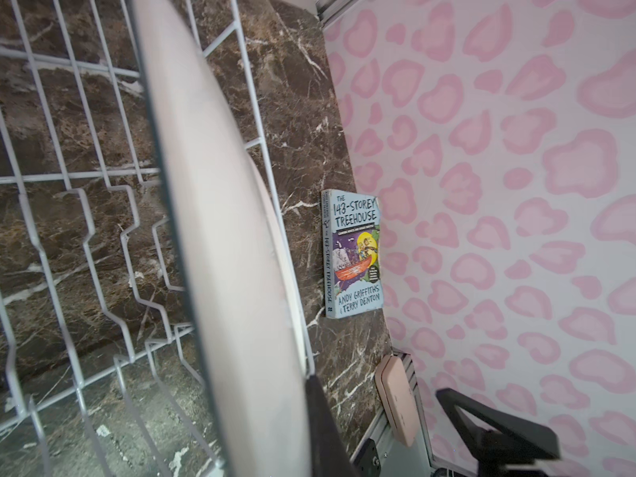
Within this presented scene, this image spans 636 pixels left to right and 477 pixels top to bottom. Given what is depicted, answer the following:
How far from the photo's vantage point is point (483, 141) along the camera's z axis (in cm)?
47.3

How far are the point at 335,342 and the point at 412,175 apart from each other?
1.104 feet

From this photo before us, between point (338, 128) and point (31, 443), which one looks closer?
point (31, 443)

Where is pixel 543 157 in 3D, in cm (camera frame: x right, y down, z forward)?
(33.7, -11.5, 43.8)

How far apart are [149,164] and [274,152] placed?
17.1 centimetres

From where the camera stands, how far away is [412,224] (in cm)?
58.3

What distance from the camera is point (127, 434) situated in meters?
0.222

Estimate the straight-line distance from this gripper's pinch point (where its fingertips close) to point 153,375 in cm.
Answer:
21.7

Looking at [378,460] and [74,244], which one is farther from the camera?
[378,460]

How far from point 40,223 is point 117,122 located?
0.341 ft

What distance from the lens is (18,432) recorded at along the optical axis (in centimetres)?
17.2

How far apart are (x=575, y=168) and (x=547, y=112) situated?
86 mm

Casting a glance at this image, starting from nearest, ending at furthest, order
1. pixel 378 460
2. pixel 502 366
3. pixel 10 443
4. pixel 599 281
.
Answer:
pixel 10 443 → pixel 599 281 → pixel 378 460 → pixel 502 366

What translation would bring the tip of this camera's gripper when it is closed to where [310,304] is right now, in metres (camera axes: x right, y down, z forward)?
(-0.004, 0.045, 0.323)

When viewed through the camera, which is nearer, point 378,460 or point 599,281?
point 599,281

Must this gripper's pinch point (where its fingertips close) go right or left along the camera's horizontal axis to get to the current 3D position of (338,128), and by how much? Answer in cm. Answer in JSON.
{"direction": "right", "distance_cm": 4.5}

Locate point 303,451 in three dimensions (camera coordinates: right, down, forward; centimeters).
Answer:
(-0.4, 4.9, 6.6)

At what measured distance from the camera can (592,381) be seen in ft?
1.609

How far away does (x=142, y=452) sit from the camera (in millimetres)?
230

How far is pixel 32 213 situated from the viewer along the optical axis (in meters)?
0.185

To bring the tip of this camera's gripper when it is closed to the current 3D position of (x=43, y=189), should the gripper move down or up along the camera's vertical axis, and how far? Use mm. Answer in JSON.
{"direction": "up", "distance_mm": 87}

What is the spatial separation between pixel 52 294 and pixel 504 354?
0.695 m

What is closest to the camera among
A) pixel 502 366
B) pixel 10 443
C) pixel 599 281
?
pixel 10 443

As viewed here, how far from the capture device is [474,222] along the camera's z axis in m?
0.516

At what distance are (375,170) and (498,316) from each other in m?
0.355

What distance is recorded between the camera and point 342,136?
1.691 feet

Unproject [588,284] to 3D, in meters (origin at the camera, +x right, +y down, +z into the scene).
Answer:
(0.415, 0.066, 0.456)
